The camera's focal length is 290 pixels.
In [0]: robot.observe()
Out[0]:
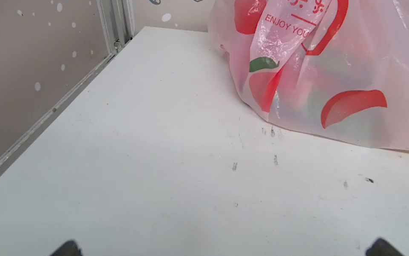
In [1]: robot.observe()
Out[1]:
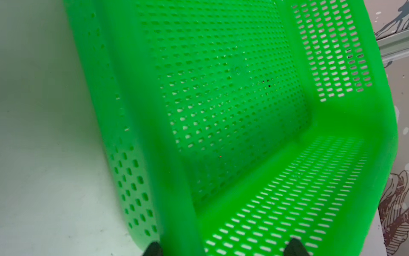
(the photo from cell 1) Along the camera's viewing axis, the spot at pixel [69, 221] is 16.8 centimeters out.
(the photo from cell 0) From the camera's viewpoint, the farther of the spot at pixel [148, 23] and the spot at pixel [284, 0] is the spot at pixel [148, 23].
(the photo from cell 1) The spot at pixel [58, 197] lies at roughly 16.6 centimeters from the camera.
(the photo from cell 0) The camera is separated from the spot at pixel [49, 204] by 25.2 centimeters.
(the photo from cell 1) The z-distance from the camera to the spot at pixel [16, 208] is 15.3 centimeters.
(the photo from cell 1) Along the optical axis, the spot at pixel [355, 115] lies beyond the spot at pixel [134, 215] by 14.7 centimeters.
